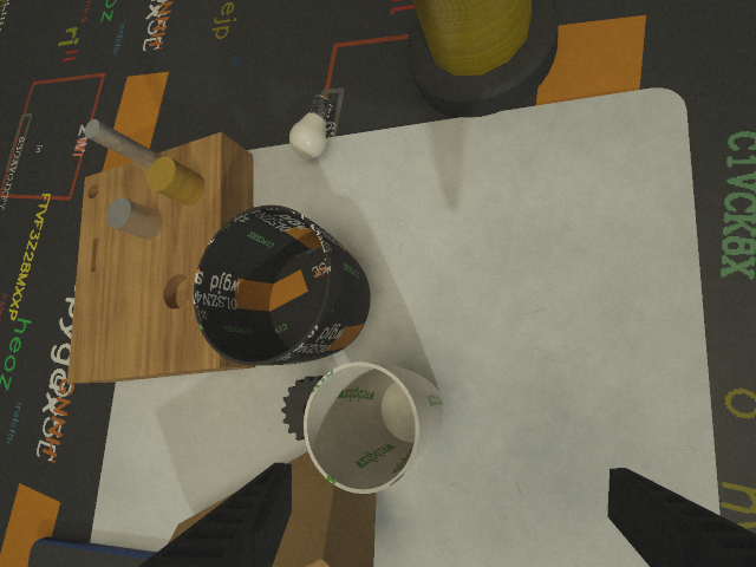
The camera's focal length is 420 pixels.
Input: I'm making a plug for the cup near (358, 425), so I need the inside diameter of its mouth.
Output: 48 mm
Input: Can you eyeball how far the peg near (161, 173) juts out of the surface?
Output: 25 mm
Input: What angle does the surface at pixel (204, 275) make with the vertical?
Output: 1°
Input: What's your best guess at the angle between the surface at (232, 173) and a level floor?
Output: 90°
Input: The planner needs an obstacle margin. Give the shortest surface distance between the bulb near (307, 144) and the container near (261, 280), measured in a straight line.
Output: 59 mm
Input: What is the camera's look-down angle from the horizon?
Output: 66°
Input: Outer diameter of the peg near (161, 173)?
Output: 23 mm
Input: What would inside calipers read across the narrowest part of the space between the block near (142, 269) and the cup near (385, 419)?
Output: 89 mm
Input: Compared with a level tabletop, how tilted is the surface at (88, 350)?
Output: 0°
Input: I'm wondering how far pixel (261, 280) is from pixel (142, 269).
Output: 88 mm
